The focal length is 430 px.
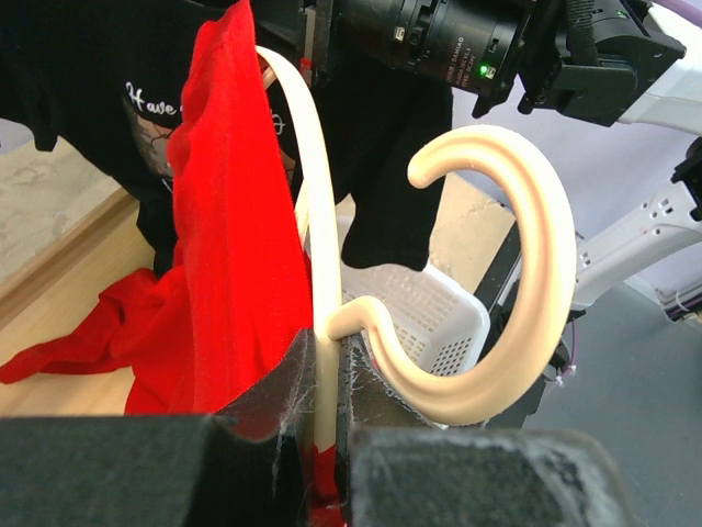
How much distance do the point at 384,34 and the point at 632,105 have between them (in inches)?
6.72

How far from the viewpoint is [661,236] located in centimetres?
44.3

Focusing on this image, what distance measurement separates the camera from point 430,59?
25.6cm

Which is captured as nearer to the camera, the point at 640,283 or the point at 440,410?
the point at 440,410

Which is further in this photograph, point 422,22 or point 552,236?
point 422,22

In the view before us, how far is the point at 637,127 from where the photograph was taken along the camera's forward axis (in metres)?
0.672

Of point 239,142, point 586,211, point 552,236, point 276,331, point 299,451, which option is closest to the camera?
point 299,451

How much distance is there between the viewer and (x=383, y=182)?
1.314 ft

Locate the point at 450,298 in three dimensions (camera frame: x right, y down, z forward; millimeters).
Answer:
(128, 42, 584)

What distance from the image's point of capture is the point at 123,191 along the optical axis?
1.966 ft

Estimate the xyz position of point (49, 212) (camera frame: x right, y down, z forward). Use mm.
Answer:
(-440, -79, 605)

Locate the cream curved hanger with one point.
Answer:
[546,253]

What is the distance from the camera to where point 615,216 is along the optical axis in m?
0.784

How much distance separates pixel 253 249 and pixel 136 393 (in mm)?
407

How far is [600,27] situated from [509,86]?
2.17 inches

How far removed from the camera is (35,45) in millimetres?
396

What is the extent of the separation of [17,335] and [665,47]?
67.5cm

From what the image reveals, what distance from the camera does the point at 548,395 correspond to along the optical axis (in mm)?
649
